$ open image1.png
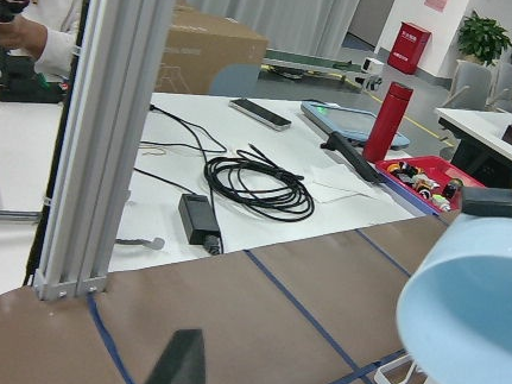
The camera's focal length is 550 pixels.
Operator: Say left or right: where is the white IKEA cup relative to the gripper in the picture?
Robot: right
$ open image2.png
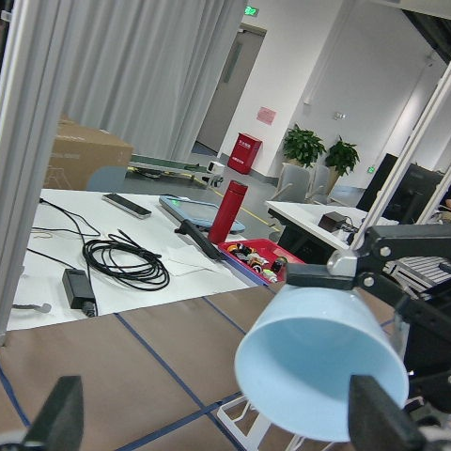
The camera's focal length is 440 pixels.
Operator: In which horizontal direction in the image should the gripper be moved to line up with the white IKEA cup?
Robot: right
